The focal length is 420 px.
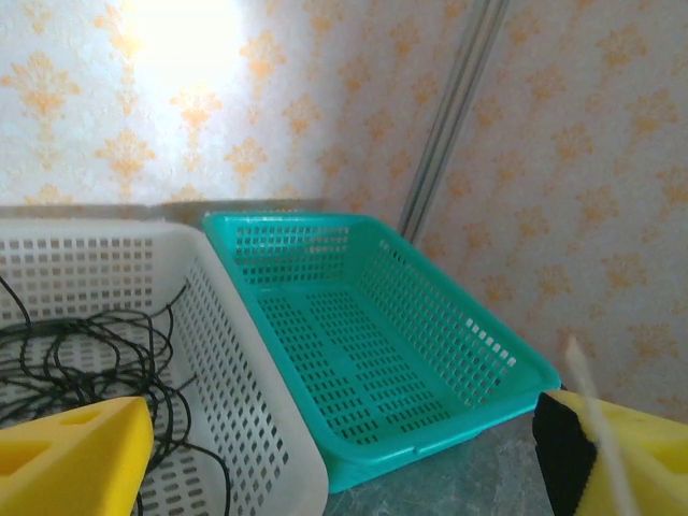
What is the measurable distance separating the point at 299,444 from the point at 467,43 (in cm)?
63.4

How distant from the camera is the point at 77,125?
413 mm

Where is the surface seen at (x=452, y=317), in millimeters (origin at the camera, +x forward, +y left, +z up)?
(493, -132, -68)

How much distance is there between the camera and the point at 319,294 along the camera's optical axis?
599 millimetres

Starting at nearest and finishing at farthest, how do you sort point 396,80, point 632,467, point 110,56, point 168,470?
point 632,467 < point 168,470 < point 110,56 < point 396,80

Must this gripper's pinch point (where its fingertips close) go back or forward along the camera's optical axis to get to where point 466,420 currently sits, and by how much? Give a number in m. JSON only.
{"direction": "forward", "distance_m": 0.222}

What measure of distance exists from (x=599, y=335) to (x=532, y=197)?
218 mm

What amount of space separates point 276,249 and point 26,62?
316 millimetres

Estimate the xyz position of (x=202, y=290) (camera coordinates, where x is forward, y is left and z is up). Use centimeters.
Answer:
(41.2, 13.3, -3.1)

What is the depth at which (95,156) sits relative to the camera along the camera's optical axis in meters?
0.436

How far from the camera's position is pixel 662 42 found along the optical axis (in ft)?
1.620

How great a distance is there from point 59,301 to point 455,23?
63.8cm

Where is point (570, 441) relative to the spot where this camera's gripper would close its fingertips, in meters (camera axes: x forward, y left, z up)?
(-0.014, -0.043, 0.000)

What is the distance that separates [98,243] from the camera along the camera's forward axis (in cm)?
41.9

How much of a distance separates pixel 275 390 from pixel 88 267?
0.257m

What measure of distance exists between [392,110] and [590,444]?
25.00 inches

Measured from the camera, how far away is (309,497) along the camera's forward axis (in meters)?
0.236

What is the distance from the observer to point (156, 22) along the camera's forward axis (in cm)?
40.7

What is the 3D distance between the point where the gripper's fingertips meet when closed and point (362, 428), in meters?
0.346

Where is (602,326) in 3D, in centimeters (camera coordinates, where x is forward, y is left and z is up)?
(57.8, -36.4, -9.3)

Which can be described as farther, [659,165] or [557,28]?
[557,28]

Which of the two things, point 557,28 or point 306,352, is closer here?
point 306,352

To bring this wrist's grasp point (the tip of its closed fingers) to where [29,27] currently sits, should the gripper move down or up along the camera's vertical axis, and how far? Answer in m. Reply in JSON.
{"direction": "up", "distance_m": 0.231}

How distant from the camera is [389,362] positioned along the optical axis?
1.672 ft

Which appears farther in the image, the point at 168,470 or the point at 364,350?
the point at 364,350

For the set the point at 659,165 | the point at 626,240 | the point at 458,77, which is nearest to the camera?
the point at 659,165

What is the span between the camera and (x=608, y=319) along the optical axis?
571 mm
